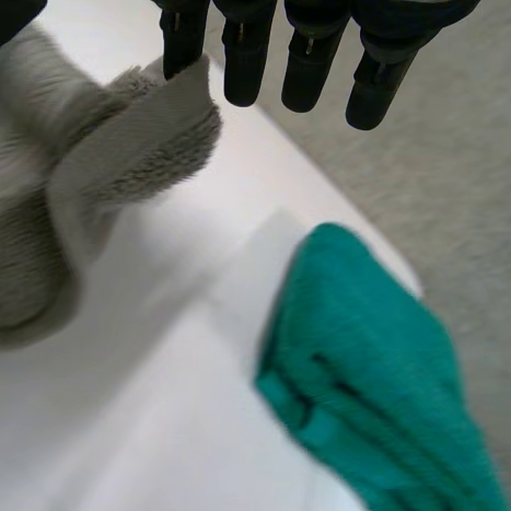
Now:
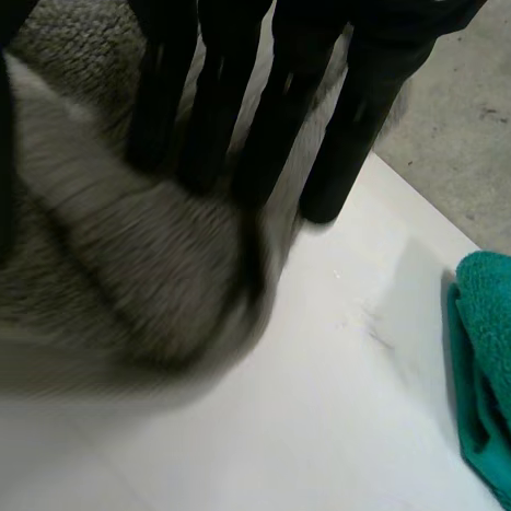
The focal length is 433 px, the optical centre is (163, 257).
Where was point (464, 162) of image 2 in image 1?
[348, 138]
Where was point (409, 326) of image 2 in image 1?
[244, 286]
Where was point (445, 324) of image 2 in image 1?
[283, 283]
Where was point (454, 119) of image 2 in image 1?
[340, 99]
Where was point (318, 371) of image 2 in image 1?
[139, 322]
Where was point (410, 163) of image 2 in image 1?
[305, 137]
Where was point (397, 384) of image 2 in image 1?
[213, 331]
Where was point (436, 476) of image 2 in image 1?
[222, 396]
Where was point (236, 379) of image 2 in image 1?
[60, 329]
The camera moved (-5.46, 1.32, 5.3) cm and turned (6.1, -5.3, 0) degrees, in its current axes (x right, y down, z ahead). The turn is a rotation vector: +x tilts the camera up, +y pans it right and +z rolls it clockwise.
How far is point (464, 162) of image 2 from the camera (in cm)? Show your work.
Match in image 1: (348, 138)
Lens distortion: small
With the camera's turn undone = (348, 138) rotated by (-6.1, 5.3, 0) degrees = (392, 182)
Disparity in x = 392 − 464 = -72 px
Pixels from centre = 392 − 163 = 229 px
Depth = (focal length × move right − pixels from centre × move ahead) / disparity = (433 × (-5.46) − 229 × 5.3) / (-72) = (-2364.18 − 1213.7) / (-72) = -3577.88 / (-72) = 49.7 cm
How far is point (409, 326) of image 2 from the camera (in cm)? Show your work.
Match in image 1: (244, 286)
Lens distortion: small
With the camera's turn undone = (244, 286) rotated by (-6.1, 5.3, 0) degrees = (288, 334)
Disparity in x = 288 − 409 = -121 px
Pixels from centre = 288 − 163 = 125 px
Depth = (focal length × move right − pixels from centre × move ahead) / disparity = (433 × (-5.46) − 125 × 5.3) / (-121) = (-2364.18 − 662.5) / (-121) = -3026.68 / (-121) = 25.0 cm
